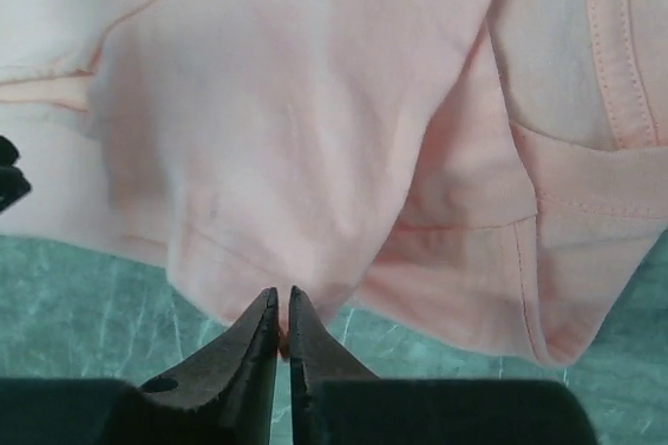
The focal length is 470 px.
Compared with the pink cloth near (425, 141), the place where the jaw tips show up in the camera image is lower.
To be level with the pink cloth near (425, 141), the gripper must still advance 6 cm.
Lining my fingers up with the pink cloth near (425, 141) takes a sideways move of 5 cm right.
